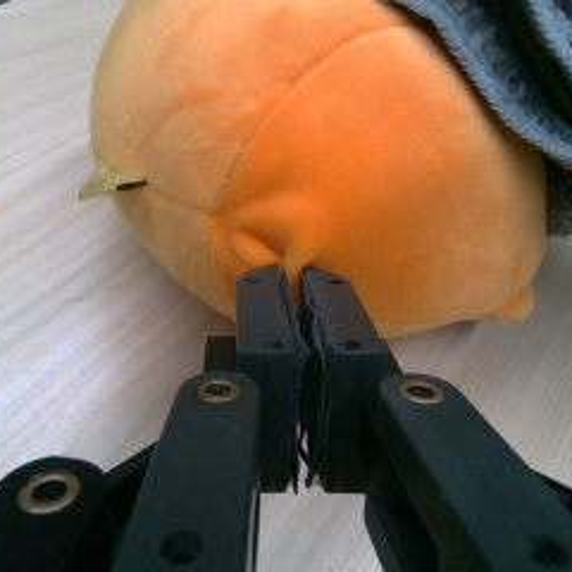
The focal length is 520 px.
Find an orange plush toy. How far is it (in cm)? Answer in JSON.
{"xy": [303, 144], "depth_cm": 11.5}
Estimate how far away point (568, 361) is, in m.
0.190
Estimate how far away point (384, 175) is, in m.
0.115
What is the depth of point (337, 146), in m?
0.115
